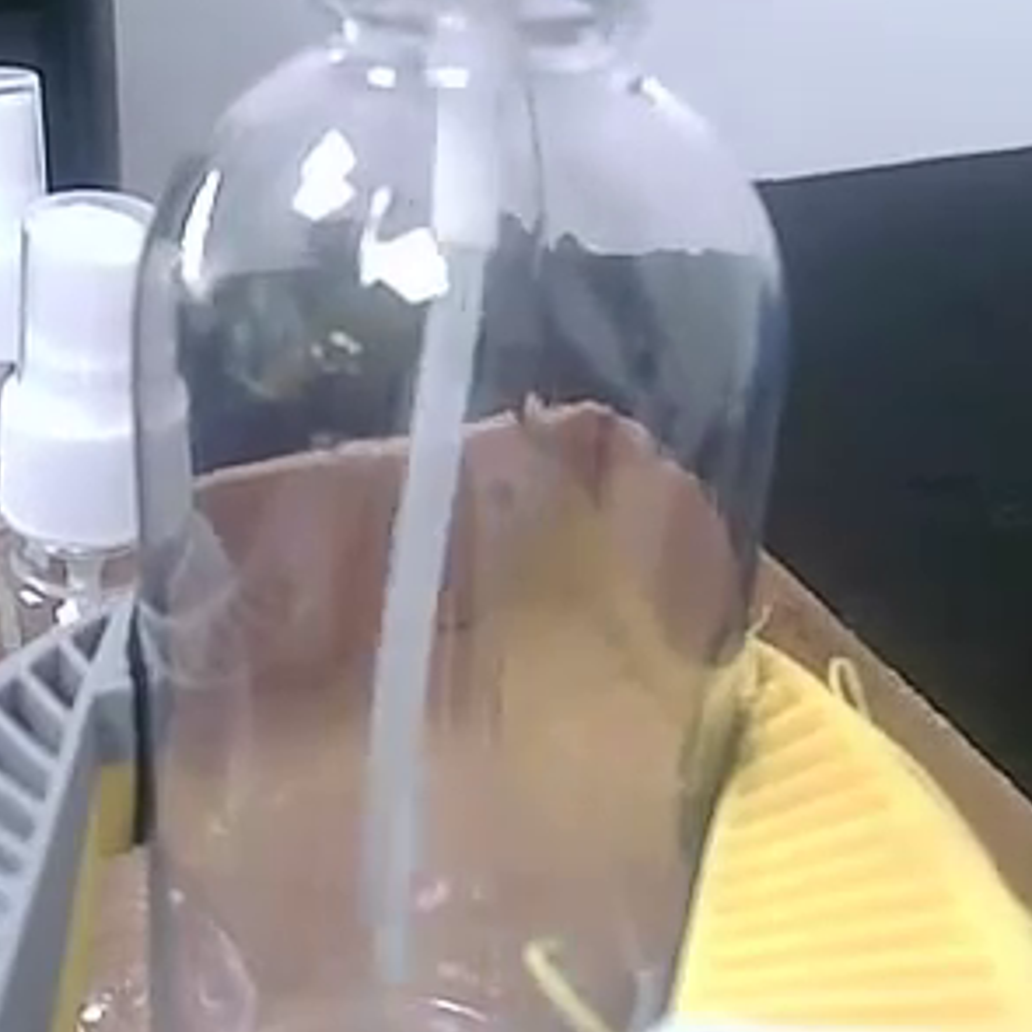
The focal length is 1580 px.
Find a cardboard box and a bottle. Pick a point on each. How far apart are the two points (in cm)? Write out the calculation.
Cardboard box: pixel (641, 516), depth ≈ 9.5 cm
Bottle: pixel (463, 313), depth ≈ 9.1 cm
Offset across the image ≈ 1.6 cm
Depth offset = 9.5 - 9.1 = 0.4 cm
Distance = √(offset across the image² + depth offset²) = √(1.6² + 0.4²) = 1.6 cm
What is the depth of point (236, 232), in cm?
9.8
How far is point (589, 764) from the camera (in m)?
0.099
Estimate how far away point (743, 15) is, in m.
1.044
